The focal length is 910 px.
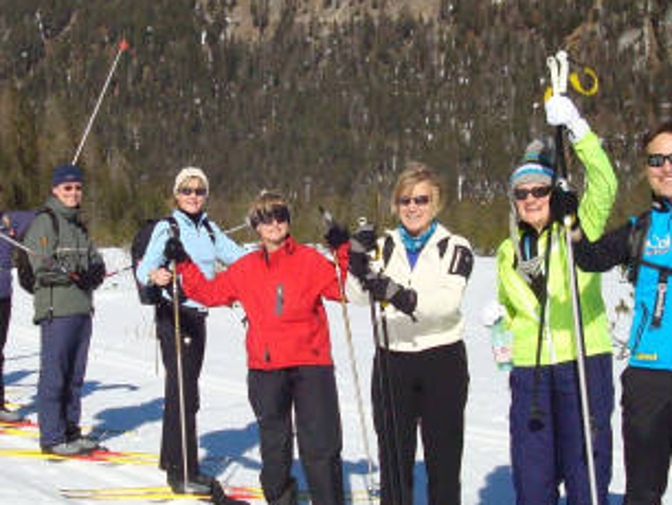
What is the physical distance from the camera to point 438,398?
183 inches

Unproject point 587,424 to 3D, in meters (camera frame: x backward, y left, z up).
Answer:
(-4.28, -1.13, -0.78)

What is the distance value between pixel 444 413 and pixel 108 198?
159 ft

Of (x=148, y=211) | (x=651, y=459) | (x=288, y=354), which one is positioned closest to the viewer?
(x=651, y=459)

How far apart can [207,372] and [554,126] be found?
863 centimetres

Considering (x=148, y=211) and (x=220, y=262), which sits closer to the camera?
(x=220, y=262)

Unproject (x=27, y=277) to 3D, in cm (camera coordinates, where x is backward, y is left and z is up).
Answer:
(-713, 248, -20)

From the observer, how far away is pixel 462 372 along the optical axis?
473cm

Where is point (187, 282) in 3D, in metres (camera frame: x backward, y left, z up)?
(-5.44, 0.90, -0.18)

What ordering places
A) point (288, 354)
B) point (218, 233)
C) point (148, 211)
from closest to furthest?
point (288, 354), point (218, 233), point (148, 211)

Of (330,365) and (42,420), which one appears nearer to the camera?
(330,365)

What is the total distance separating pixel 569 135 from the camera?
14.1ft

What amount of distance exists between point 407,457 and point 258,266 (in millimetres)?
1308

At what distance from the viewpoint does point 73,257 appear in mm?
7051

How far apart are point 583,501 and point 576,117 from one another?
1.76 m

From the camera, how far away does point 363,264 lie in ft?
15.0

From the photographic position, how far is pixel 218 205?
72.0 m

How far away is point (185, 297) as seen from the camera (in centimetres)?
604

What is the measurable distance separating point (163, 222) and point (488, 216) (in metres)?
44.5

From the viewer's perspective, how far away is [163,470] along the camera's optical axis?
263 inches

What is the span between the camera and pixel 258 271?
5097mm

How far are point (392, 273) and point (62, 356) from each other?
3400mm

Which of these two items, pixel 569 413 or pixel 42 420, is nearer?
pixel 569 413
